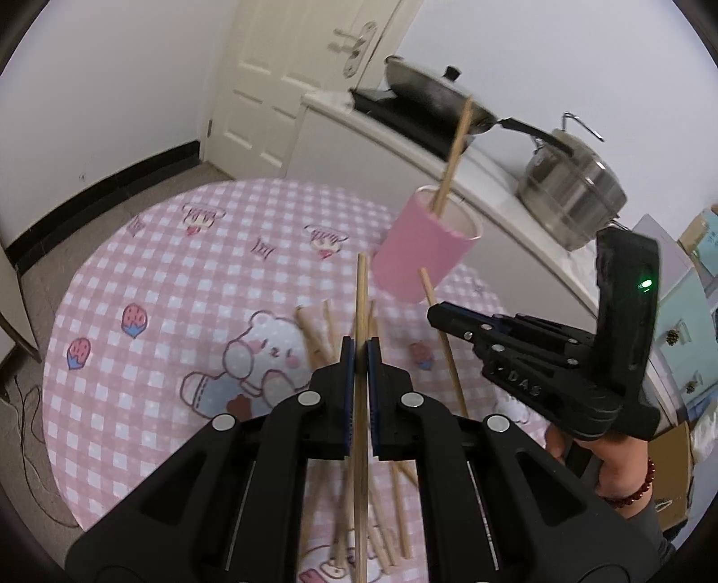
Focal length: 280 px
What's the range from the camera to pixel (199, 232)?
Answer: 25.9cm or so.
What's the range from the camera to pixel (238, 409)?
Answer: 17.5cm or so.
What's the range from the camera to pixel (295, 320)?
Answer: 24.4cm or so.
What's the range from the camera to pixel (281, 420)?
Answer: 6.9cm or so.
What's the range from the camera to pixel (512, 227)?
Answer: 46.5cm or so.
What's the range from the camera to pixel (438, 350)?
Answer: 28.6cm or so.
